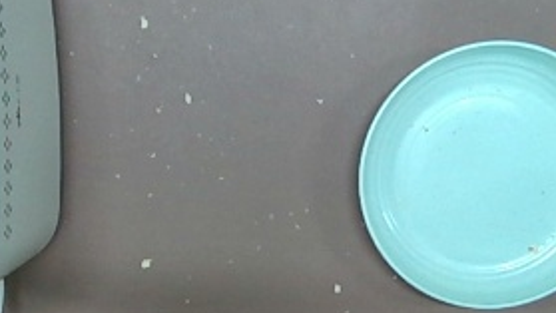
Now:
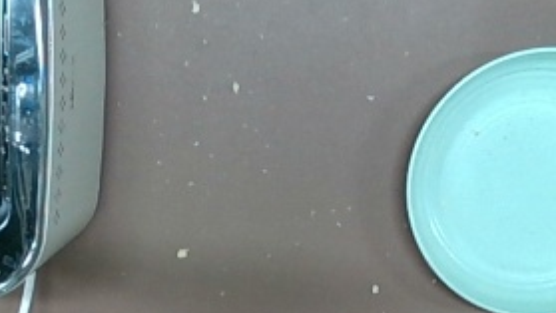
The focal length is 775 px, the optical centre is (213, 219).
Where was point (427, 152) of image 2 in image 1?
[378, 151]
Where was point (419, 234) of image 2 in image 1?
[375, 232]
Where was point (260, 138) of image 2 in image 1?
[214, 146]
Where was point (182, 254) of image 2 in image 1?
[146, 264]
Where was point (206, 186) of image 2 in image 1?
[165, 196]
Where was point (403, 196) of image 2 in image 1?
[357, 195]
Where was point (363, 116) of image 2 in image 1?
[314, 119]
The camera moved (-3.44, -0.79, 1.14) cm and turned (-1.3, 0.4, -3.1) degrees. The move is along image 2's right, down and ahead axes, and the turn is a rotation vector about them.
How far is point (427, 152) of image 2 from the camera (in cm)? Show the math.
Same point in image 1: (378, 151)
Lens distortion: small
Corrected for the turn = (378, 151) rotated by (1.3, -0.4, 3.1) degrees = (377, 142)
Disparity in x = 377 - 427 = -50 px
Pixels from centre = 377 - 213 = 164 px
Depth = (focal length * move right - pixels from centre * move ahead) / disparity = (775 * (-3.44) - 164 * 1.14) / (-50) = (-2666 - 186.96) / (-50) = -2852.96 / (-50) = 57.1 cm
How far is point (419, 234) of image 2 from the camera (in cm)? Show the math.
Same point in image 1: (375, 232)
Lens distortion: small
Corrected for the turn = (375, 232) rotated by (1.3, -0.4, 3.1) degrees = (369, 223)
Disparity in x = 369 - 419 = -50 px
Pixels from centre = 369 - 213 = 156 px
Depth = (focal length * move right - pixels from centre * move ahead) / disparity = (775 * (-3.44) - 156 * 1.14) / (-50) = (-2666 - 177.84) / (-50) = -2843.84 / (-50) = 56.9 cm
